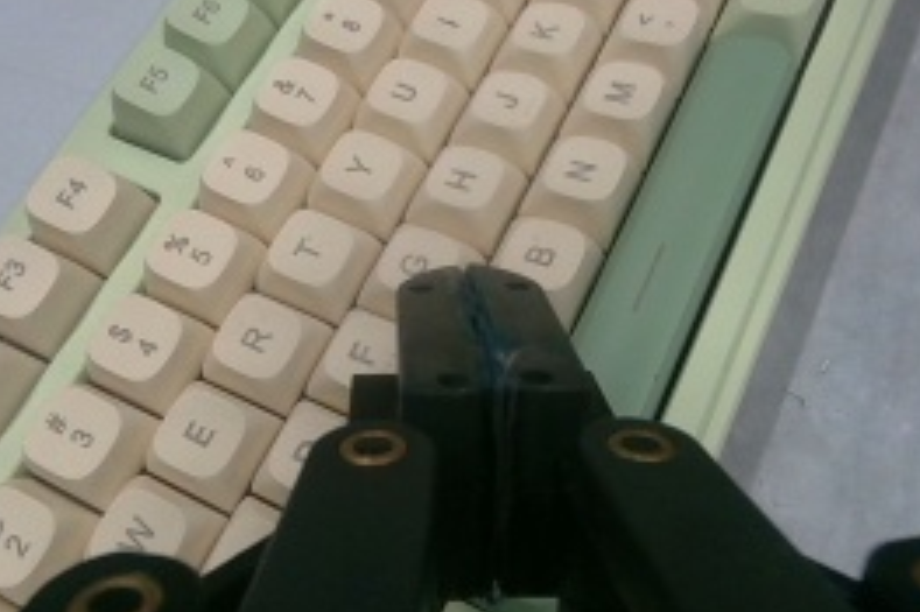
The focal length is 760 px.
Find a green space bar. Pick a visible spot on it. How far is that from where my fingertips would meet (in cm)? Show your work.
Where the fingertips would meet: at (457, 349), depth ≈ 10.8 cm
Green space bar: at (631, 337), depth ≈ 12.2 cm
Ahead = object depth - fingertip depth = 12.2 - 10.8 = 1.4 cm
Right of the fingertips ≈ 2.9 cm
Down from the fingertips ≈ -0.3 cm
Straight-line distance = √(ahead² + right² + down²) = √(1.4² + 2.9² + (-0.3)²) = 3.2 cm
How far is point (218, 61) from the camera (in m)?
0.15
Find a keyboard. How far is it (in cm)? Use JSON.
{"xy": [365, 124], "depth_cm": 14.6}
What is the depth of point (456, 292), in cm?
10.7
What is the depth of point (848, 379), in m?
0.14
